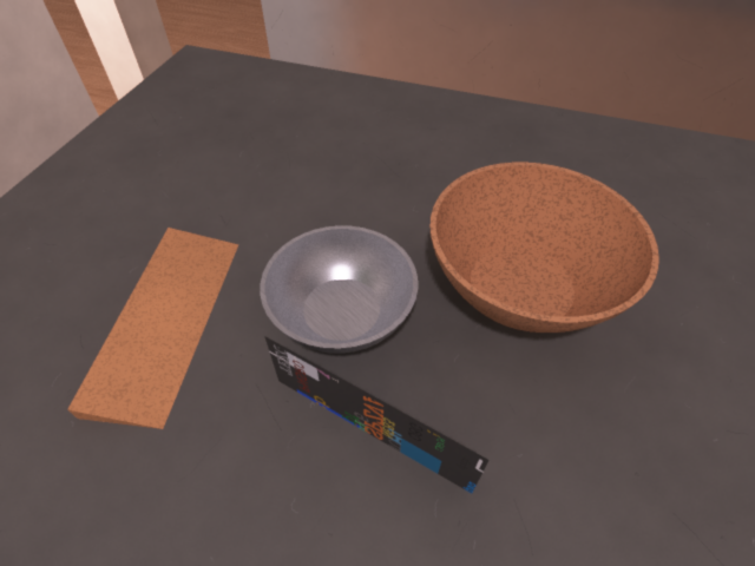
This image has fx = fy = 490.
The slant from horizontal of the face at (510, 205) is 58 deg.
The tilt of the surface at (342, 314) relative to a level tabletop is 0 deg.
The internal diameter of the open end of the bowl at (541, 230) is 12.9 centimeters.
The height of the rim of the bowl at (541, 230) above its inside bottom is 5.1 centimeters.
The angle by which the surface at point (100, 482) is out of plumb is 90 deg.
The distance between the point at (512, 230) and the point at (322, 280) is 14.3 centimeters.
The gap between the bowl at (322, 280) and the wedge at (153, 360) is 4.8 centimeters.
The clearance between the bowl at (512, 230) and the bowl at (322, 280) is 1.6 centimeters.
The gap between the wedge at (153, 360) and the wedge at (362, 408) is 5.8 centimeters.
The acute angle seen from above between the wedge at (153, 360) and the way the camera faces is 7 deg.
